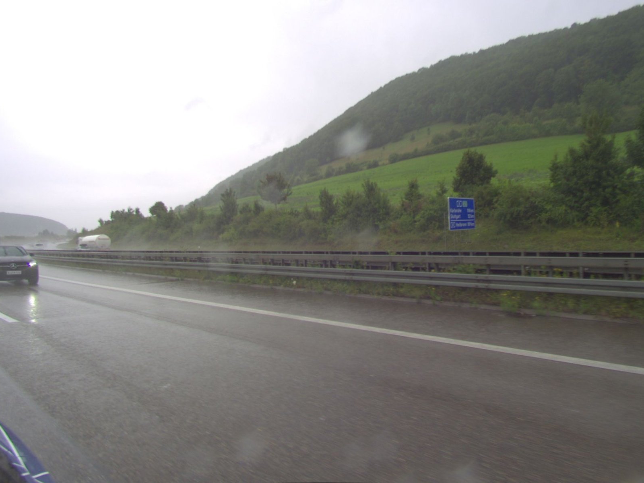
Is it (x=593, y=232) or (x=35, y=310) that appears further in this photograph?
(x=593, y=232)

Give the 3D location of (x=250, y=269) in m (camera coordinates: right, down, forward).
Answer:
(-2.69, 1.01, 15.21)

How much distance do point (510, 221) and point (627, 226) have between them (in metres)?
7.55

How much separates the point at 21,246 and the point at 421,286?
9.07 metres

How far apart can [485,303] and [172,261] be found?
634 inches

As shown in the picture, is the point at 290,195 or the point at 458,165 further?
the point at 290,195

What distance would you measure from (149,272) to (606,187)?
31.1 metres

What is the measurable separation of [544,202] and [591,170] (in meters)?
3.68

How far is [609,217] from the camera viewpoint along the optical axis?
2815cm

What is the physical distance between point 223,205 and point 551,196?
184 ft

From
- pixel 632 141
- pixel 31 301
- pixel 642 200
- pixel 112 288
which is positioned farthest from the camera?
pixel 632 141

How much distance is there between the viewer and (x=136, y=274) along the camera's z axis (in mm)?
22338

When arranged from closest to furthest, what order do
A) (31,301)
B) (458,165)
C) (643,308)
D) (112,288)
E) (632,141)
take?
(643,308), (31,301), (112,288), (632,141), (458,165)

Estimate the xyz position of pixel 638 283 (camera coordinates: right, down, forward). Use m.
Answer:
(5.82, 0.76, 7.34)

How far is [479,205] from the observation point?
36.3m

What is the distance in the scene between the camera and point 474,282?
30.8 ft

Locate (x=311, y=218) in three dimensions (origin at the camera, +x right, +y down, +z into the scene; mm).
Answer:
(-1314, -2865, 50718)

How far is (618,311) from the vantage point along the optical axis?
761 cm

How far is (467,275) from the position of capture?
9480mm

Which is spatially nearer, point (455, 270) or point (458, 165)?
point (455, 270)

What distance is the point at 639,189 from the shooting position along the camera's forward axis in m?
26.7

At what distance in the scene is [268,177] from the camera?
61593 millimetres

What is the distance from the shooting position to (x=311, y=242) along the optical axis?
45.1 metres
